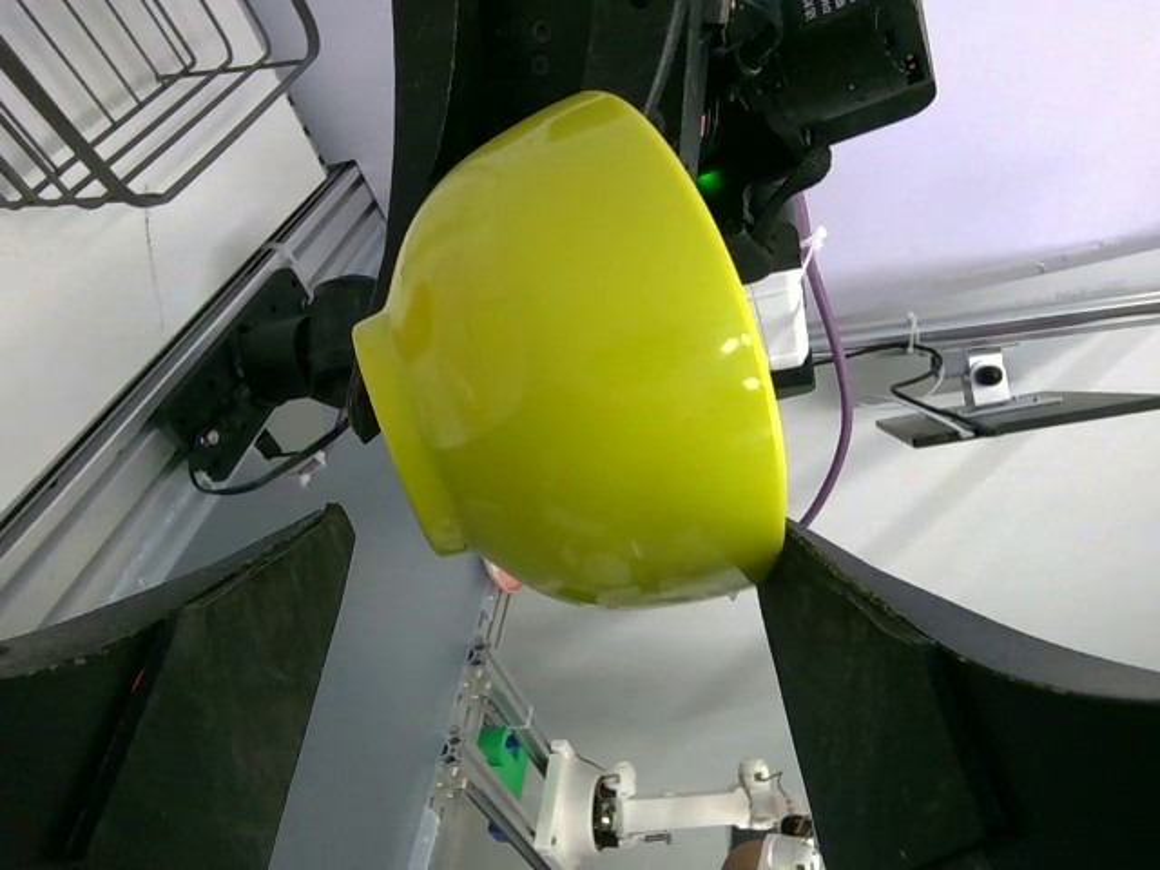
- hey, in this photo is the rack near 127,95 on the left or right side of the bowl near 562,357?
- Left
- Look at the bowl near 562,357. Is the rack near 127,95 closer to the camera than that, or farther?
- Farther
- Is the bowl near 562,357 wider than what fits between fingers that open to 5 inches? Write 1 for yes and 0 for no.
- 0
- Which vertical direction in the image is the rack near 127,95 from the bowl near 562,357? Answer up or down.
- Up
